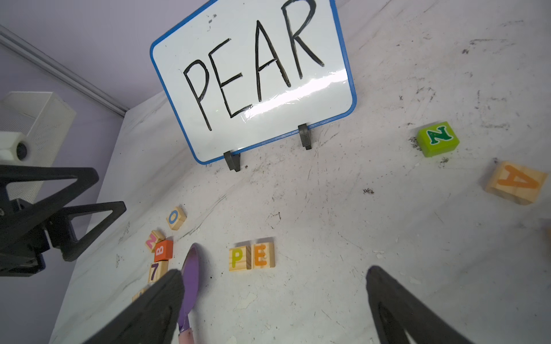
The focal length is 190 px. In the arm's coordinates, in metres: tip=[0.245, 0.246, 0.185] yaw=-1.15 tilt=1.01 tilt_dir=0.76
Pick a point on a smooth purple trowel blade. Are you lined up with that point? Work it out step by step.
Smooth purple trowel blade: at (190, 269)
Spot straight below the gripper: (340, 275)
Error right in the image ≈ -0.220 m
Error up in the image ≈ 0.004 m
Image right, in the arm's axes = (cos(yaw), sin(yaw)) = (cos(-1.15), sin(-1.15)) = (0.408, -0.913)
Image up, in the arm's axes = (-sin(yaw), cos(yaw)) = (0.913, 0.408)
Move = error right × image right + error up × image up = -0.220 × (0.408, -0.913) + 0.004 × (0.913, 0.408) = (-0.086, 0.202) m
Target = tip + move = (0.245, 0.246) + (-0.086, 0.202) = (0.159, 0.448) m
Distance to move = √((-0.086)² + 0.202²) = 0.220 m
Lined up (within 0.02 m)? 0.220 ≥ 0.02, so no
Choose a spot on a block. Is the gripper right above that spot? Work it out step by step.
Block: at (437, 138)
Spot straight below the gripper: (340, 275)
Error right in the image ≈ 0.131 m
Error up in the image ≈ 0.133 m
Image right, in the arm's axes = (cos(yaw), sin(yaw)) = (cos(-1.15), sin(-1.15)) = (0.408, -0.913)
Image up, in the arm's axes = (-sin(yaw), cos(yaw)) = (0.913, 0.408)
Move = error right × image right + error up × image up = 0.131 × (0.408, -0.913) + 0.133 × (0.913, 0.408) = (0.175, -0.065) m
Target = tip + move = (0.245, 0.246) + (0.175, -0.065) = (0.420, 0.181) m
Distance to move = √(0.175² + (-0.065)²) = 0.187 m
Lined up (within 0.02 m)? 0.187 ≥ 0.02, so no
